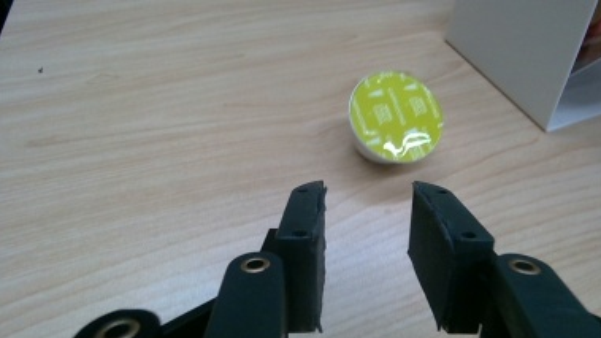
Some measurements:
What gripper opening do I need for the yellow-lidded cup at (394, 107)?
0.050 meters
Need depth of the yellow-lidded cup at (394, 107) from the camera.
0.186 meters
